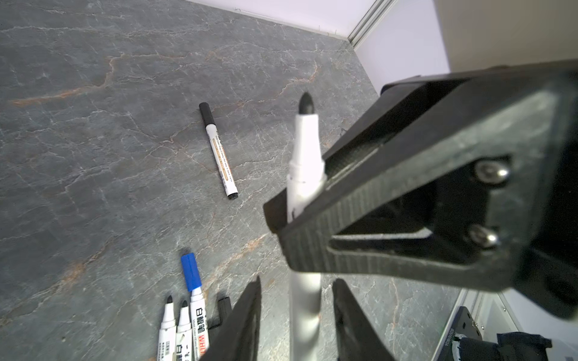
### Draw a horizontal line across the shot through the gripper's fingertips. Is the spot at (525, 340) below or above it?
below

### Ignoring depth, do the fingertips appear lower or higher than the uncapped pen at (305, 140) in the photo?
lower

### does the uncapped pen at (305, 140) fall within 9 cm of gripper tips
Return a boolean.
true

